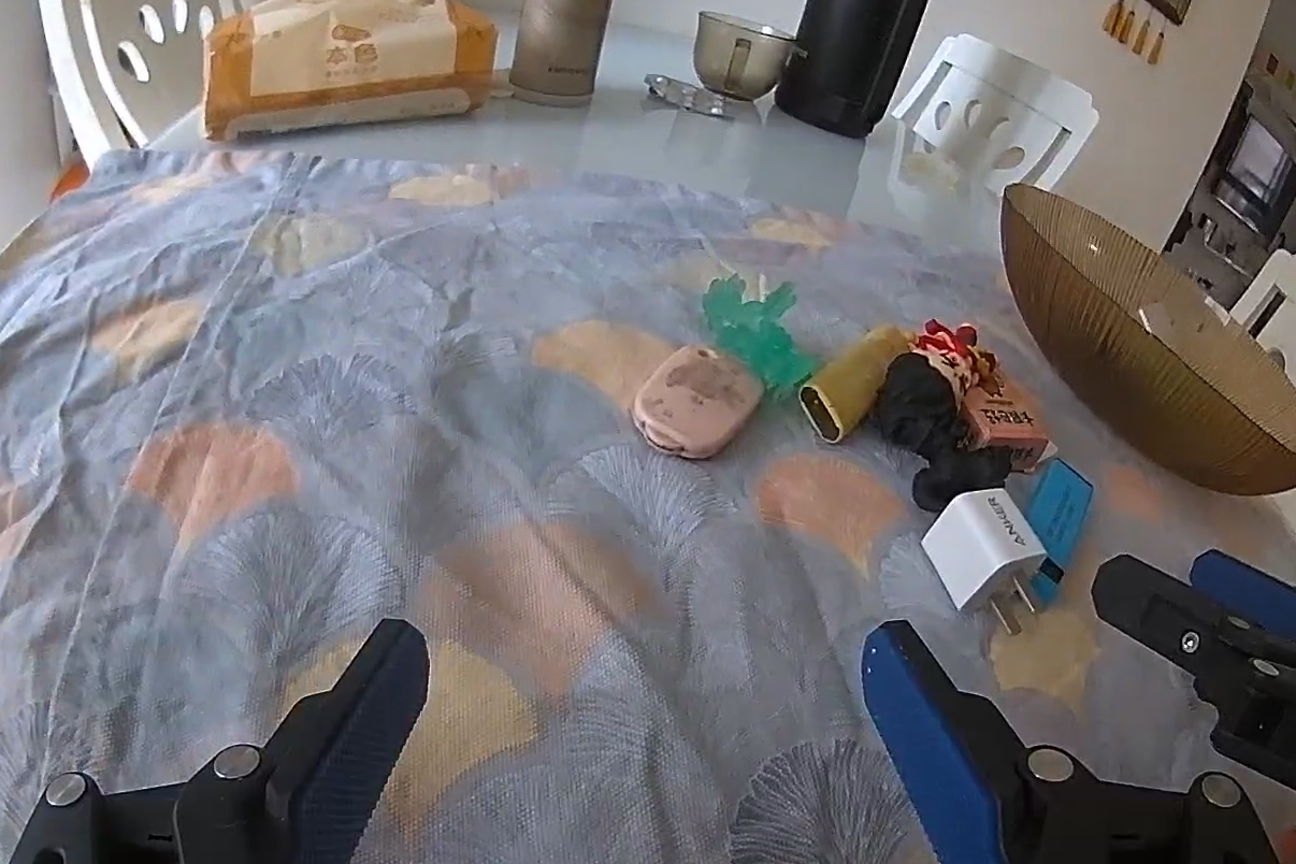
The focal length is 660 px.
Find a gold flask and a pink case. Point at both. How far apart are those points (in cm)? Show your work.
Gold flask: pixel (573, 2), depth ≈ 40.7 cm
Pink case: pixel (699, 411), depth ≈ 20.8 cm
Gap in the image plane ≈ 32.6 cm
Depth gap = 40.7 − 20.8 = 19.9 cm
Straight-line distance = √(gap in the image plane² + depth gap²) = √(32.6² + 19.9²) = 38.2 cm
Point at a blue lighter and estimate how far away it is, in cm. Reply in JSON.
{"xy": [1059, 513], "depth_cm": 21.2}
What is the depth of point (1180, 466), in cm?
24.6
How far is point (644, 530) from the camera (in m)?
0.182
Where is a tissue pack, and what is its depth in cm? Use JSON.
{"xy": [345, 61], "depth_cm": 32.5}
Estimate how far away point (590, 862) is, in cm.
11.5
